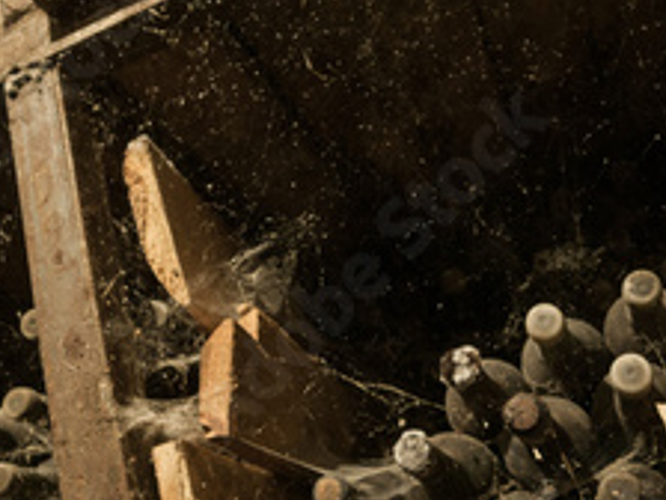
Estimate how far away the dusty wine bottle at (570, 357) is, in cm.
126.6
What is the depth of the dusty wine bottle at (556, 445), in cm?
114.6
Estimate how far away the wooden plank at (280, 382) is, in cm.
118.1
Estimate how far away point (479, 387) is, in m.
1.23
